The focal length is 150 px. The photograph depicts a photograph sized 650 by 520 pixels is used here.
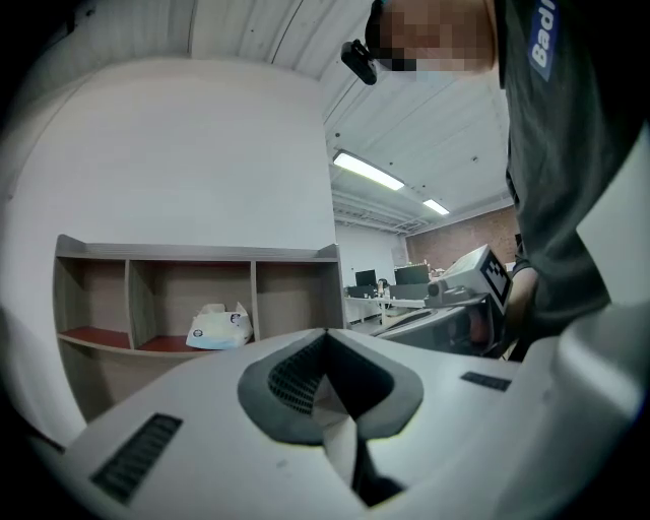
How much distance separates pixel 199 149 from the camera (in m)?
0.424

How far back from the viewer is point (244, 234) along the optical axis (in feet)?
1.571

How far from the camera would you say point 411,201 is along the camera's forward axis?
10.863 ft

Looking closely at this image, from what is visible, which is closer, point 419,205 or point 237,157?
point 237,157

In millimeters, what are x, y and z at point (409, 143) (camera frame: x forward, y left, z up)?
(1691, -1175, 1591)

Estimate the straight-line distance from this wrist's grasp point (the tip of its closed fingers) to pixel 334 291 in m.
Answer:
0.382

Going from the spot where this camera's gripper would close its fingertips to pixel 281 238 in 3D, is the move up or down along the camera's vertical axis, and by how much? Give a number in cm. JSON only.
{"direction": "up", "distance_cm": 12.3}

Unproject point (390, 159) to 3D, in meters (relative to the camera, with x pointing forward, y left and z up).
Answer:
(2.046, -1.008, 1.518)

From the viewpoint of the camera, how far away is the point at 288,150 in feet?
2.034

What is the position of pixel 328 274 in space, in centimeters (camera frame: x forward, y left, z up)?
(52.0, -1.0, -6.0)

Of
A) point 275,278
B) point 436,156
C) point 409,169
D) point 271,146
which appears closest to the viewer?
point 275,278

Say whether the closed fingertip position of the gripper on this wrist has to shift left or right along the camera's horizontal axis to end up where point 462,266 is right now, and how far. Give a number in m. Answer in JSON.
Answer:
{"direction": "right", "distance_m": 0.182}

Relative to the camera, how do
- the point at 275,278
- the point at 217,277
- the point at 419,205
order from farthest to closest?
the point at 419,205 → the point at 275,278 → the point at 217,277

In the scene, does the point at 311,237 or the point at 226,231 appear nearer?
the point at 226,231

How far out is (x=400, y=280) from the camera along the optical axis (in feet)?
8.213

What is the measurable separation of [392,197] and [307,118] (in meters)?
2.932

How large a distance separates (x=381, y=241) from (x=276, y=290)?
4.631 metres

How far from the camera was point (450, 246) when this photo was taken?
157.57 inches

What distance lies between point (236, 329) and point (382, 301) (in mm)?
2709

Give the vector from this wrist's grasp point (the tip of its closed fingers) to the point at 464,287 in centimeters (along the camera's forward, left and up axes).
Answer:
(3.9, -16.4, 1.5)

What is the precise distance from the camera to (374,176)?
177.2 cm

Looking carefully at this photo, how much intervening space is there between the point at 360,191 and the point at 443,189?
6.344 feet

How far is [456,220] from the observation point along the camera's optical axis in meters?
3.842

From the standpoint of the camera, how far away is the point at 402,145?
68.49 inches

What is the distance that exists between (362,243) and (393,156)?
255.6 cm

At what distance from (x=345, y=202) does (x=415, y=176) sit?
1.491 metres

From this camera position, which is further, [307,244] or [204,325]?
[307,244]
